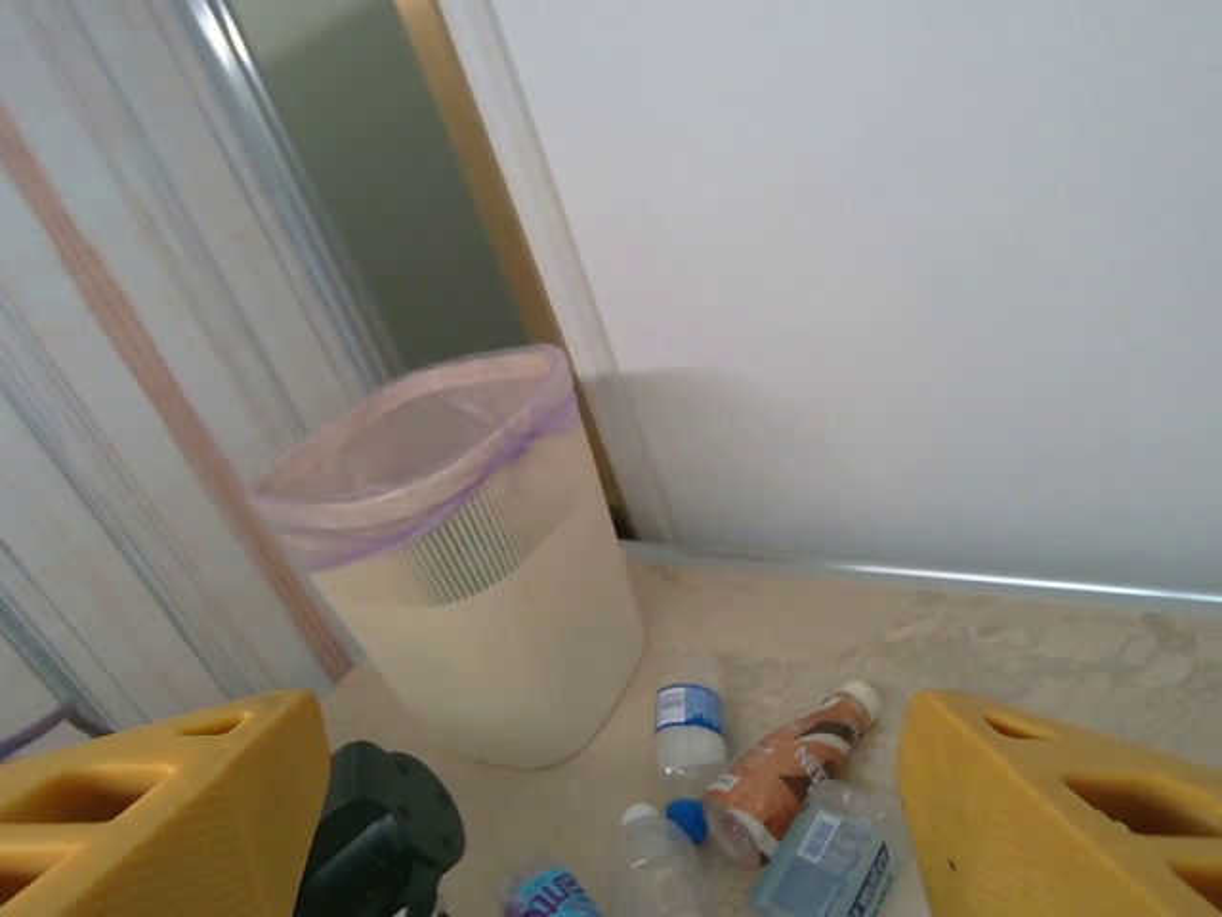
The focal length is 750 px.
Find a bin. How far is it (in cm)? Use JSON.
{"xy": [478, 612], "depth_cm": 56.9}
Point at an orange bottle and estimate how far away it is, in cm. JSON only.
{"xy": [793, 765], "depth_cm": 51.3}
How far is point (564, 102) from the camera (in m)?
0.74
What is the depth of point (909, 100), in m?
0.58
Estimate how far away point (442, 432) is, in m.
0.78
